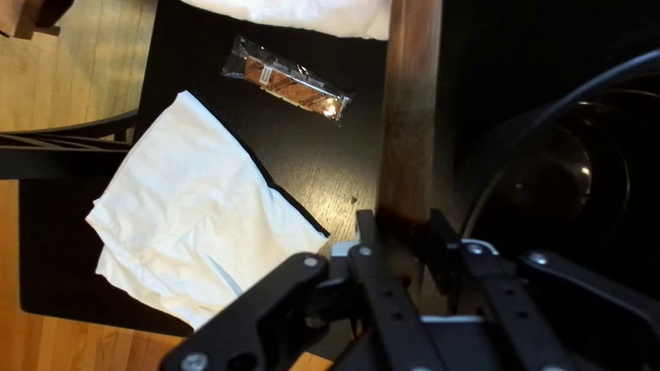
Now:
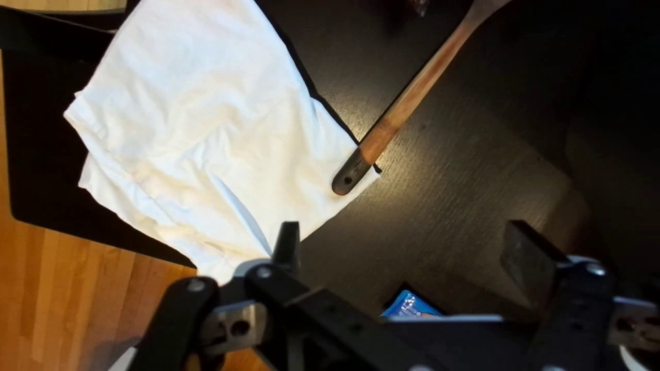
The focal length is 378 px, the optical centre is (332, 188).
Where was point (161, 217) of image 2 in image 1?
[163, 290]
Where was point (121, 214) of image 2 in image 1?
[131, 291]
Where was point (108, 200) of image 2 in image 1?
[120, 281]
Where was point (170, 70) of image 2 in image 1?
[167, 179]
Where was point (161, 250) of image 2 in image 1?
[158, 325]
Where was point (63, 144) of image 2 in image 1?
[72, 238]
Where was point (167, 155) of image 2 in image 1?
[167, 241]
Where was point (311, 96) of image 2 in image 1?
[269, 186]
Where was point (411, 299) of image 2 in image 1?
hidden
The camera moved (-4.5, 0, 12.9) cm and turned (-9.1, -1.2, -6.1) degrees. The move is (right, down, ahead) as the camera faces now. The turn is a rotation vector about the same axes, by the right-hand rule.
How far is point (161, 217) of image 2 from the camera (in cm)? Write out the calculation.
In image 1: (163, 290)
Lens distortion: small
Without the rotation = (163, 290) rotated by (9.1, 1.2, 6.1) degrees = (170, 210)
Parallax in x = 170 - 161 = 9 px, too small to triangulate
Depth by eye ≈ 40.6 cm
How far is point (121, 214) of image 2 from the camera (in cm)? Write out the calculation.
In image 1: (131, 291)
Lens distortion: small
Without the rotation = (131, 291) rotated by (9.1, 1.2, 6.1) degrees = (140, 208)
Parallax in x = 140 - 121 = 19 px
Pixels from centre = 140 - 332 = -192 px
Depth = (focal length * move right - pixels from centre * move ahead) / parallax = (378 * (-4.5) - (-192) * 12.9) / 19 = (-1701 - (-2476.8)) / 19 = 775.8 / 19 = 40.8 cm
